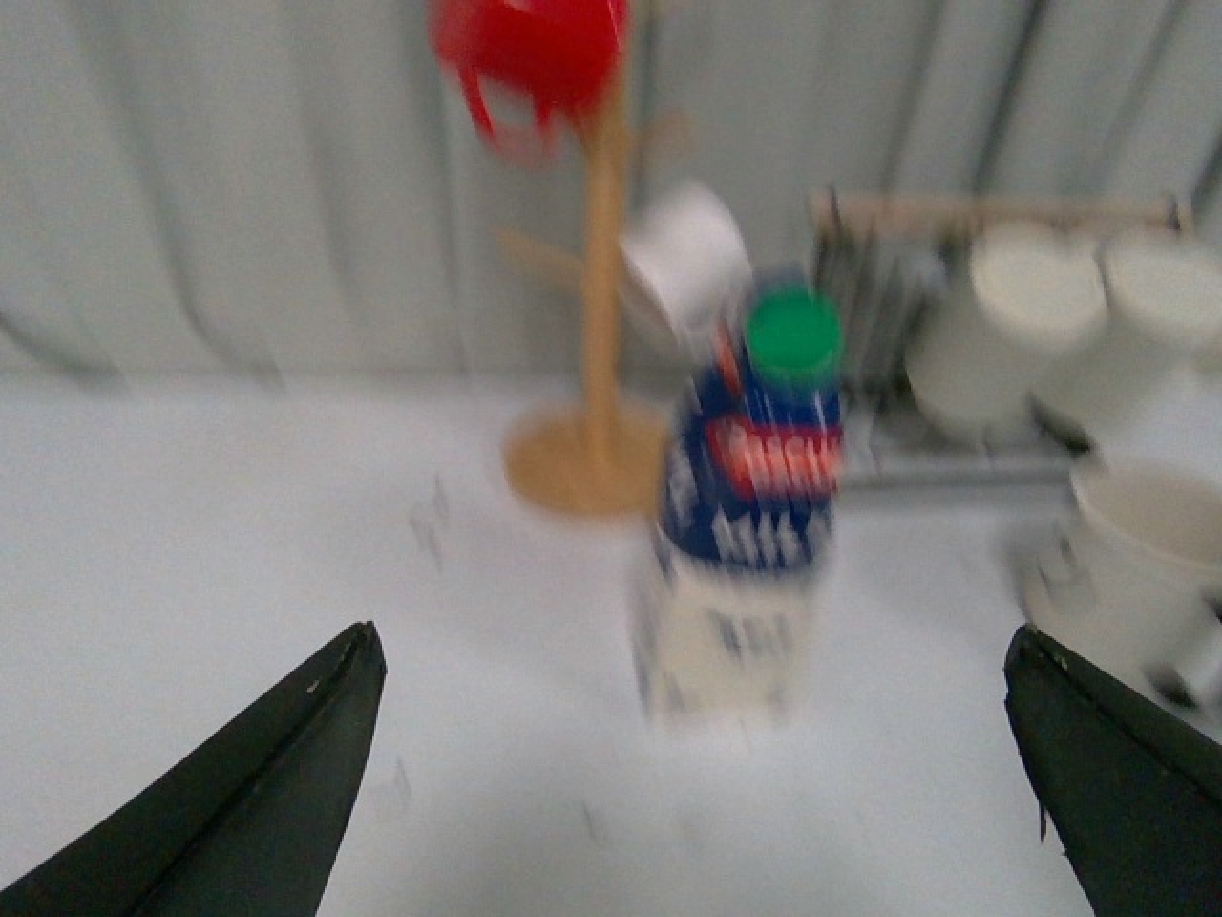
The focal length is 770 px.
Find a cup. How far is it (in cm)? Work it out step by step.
Location: (684, 281)
Edge pixels: (634, 324), (736, 223)
Apparent size = √((736 - 634)² + (324 - 223)²) = 144 px
Actual size ≈ 8.6 cm
Distance from the camera = focal length · actual size / apparent size = 770 · 8.6 / 144 = 46.0 cm
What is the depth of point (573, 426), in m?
0.534
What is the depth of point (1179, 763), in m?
0.074
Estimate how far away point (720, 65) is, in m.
0.444
